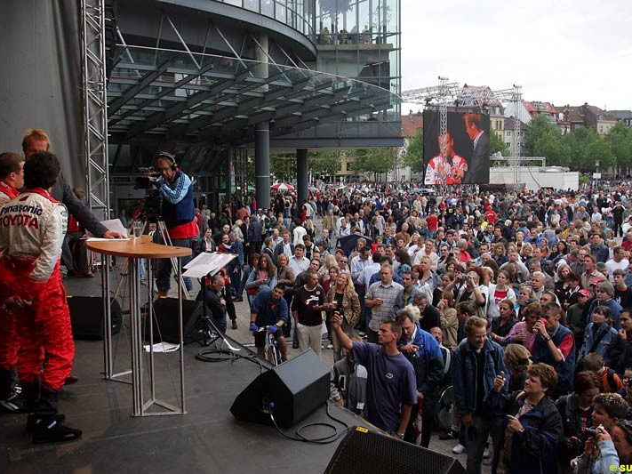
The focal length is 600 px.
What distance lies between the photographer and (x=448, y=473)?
2903 mm

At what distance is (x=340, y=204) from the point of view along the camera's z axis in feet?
109

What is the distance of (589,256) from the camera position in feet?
31.6

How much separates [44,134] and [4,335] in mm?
1549

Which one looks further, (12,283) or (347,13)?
(347,13)

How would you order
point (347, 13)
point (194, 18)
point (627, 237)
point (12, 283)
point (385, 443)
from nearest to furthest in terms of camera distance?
point (385, 443)
point (12, 283)
point (627, 237)
point (194, 18)
point (347, 13)

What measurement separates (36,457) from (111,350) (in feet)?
6.59

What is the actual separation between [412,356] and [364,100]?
590 inches

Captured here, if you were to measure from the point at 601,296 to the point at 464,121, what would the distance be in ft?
126

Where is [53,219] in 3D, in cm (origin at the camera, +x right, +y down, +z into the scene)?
(-163, -11, 372)

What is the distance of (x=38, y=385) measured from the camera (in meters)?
3.83

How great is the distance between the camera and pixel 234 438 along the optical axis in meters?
3.82

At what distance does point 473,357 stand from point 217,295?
13.6 feet

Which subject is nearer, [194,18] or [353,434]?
[353,434]

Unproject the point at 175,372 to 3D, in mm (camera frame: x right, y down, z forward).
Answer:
(-1205, 1159, 5143)

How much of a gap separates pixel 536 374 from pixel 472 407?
2.78 feet

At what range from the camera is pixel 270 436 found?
3876 millimetres

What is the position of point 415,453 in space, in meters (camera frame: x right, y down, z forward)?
(0.50, 1.10, 3.06)

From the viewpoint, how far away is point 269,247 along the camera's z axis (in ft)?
45.0

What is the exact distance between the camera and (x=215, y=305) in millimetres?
8125

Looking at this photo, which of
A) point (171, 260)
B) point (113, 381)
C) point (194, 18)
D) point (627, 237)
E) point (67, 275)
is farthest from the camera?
point (194, 18)

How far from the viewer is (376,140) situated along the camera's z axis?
31.4 meters
